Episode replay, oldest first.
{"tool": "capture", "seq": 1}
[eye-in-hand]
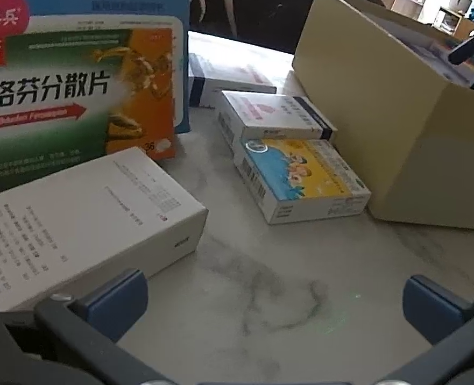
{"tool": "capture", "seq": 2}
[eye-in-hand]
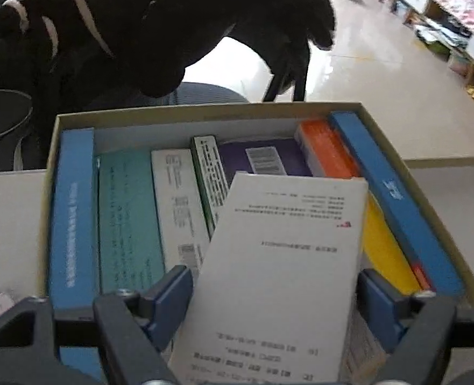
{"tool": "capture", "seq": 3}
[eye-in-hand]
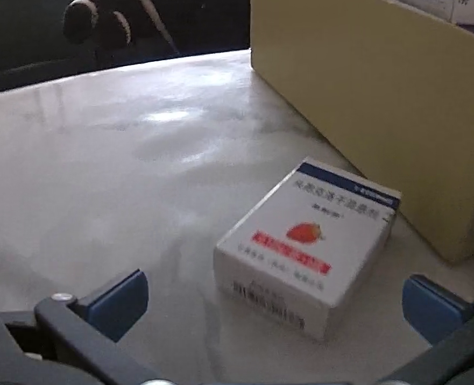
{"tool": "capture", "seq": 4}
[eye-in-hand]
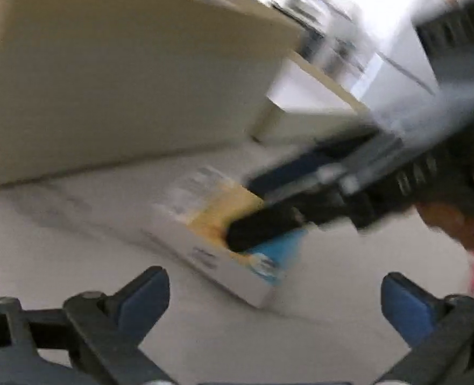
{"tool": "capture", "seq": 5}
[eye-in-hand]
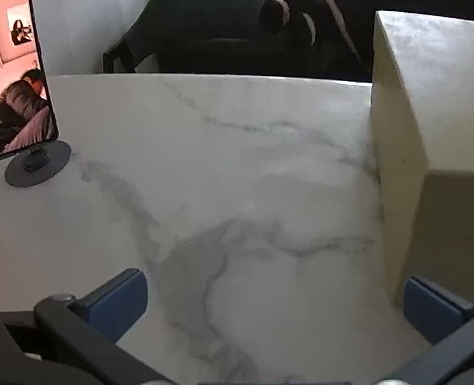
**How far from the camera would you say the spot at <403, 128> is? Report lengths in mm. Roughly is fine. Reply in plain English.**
From the viewpoint of this photo, the spot at <403, 128> is 243mm away.

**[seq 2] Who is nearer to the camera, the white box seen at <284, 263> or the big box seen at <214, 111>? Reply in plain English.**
From the camera's viewpoint, the closer of the white box seen at <284, 263> and the big box seen at <214, 111> is the white box.

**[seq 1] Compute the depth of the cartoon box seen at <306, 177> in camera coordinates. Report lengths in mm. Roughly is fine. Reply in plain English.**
The camera is separated from the cartoon box seen at <306, 177> by 265mm.

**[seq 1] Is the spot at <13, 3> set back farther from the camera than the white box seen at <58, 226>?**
Yep.

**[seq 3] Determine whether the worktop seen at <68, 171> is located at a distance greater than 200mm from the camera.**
Yep.

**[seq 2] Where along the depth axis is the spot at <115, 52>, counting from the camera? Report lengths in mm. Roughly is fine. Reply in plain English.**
Relative to the camera, the spot at <115, 52> sits at a depth of 765mm.

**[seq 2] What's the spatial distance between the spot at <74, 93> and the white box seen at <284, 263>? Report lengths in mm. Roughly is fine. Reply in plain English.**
The distance of the spot at <74, 93> from the white box seen at <284, 263> is about 804mm.

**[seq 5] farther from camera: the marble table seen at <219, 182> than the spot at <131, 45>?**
Nope.

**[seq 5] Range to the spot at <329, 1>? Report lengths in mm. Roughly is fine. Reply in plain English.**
The depth of the spot at <329, 1> is 879mm.

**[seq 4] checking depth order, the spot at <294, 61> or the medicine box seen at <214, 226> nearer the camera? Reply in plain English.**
From the camera's viewpoint, the closer of the spot at <294, 61> and the medicine box seen at <214, 226> is the medicine box seen at <214, 226>.

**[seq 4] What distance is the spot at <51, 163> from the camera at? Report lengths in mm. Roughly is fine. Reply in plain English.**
The distance from the camera to the spot at <51, 163> is 209mm.

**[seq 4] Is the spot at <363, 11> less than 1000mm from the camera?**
Nope.

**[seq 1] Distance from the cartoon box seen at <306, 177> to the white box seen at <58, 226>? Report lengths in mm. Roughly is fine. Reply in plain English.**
The real-world distance between the white box seen at <58, 226> and the cartoon box seen at <306, 177> is approximately 162mm.

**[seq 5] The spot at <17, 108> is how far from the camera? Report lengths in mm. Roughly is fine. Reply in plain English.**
The depth at the spot at <17, 108> is 354mm.

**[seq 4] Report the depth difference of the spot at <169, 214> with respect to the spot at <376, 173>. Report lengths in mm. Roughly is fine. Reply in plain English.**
With the spot at <376, 173> set to zero depth, the spot at <169, 214> sits at 47mm.

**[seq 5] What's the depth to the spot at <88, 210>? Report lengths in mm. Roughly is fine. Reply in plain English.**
As far as I can tell, the spot at <88, 210> is 358mm from the camera.

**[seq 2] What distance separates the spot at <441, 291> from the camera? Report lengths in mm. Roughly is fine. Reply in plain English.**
Seen from the camera, the spot at <441, 291> lies at a depth of 207mm.

